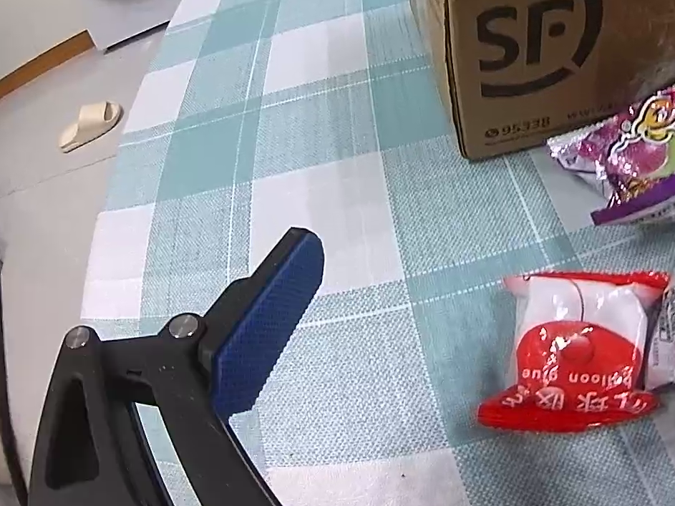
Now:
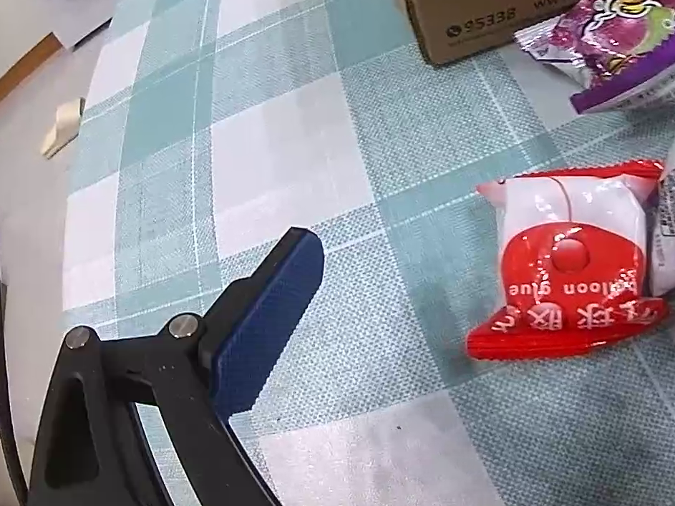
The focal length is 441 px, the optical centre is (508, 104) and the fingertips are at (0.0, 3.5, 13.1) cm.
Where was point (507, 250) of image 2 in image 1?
[524, 339]
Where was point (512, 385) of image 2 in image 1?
[509, 451]
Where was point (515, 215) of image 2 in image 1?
[534, 310]
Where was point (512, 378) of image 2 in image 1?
[511, 446]
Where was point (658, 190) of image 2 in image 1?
[662, 300]
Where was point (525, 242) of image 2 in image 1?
[540, 334]
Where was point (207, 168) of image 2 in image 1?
[246, 220]
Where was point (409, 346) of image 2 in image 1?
[421, 407]
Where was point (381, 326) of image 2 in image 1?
[398, 388]
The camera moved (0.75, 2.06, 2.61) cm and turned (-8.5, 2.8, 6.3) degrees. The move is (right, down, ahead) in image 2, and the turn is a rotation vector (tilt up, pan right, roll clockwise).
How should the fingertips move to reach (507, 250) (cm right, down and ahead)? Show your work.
In image 1: (524, 339)
Lens distortion: too large to triangulate
Depth: about 16.5 cm
Right of the camera: about 0.0 cm
Down from the camera: about 5.7 cm
Offset = (right, down, depth) - fingertips = (0.0, 5.7, 16.5) - (0.0, 3.5, 13.1) = (0.0, 2.2, 3.4) cm
If I closed now, would that point be between the fingertips? no
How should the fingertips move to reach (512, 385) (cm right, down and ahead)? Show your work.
In image 1: (509, 451)
Lens distortion: too large to triangulate
Depth: about 16.0 cm
Right of the camera: about 0.2 cm
Down from the camera: about 12.0 cm
Offset = (right, down, depth) - fingertips = (0.2, 12.0, 16.0) - (0.0, 3.5, 13.1) = (0.2, 8.5, 2.9) cm
If I closed now, would that point be between the fingertips? no
